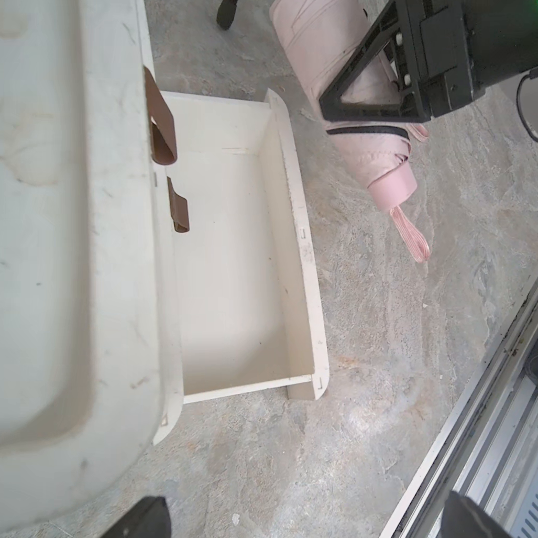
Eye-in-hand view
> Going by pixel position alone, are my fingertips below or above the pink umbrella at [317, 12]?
In the image, the fingertips are below the pink umbrella at [317, 12].
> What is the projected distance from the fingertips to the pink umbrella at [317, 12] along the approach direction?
25.3 cm more.
